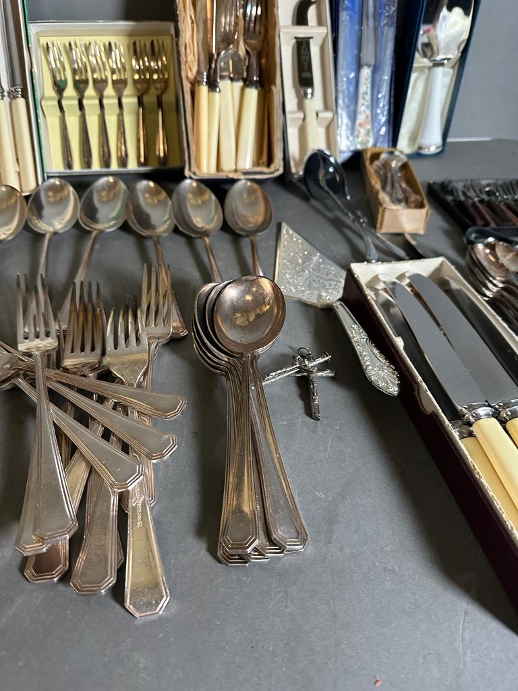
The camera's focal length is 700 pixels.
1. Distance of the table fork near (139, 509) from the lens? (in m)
Estimated at 0.377 m.
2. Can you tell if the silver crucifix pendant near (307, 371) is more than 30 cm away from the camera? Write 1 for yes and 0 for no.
1
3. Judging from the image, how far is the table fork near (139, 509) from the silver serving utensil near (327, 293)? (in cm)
22.3 cm or so.
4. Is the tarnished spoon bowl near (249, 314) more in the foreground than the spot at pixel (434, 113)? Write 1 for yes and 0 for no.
1
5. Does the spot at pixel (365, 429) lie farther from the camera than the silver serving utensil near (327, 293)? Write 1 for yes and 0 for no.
0
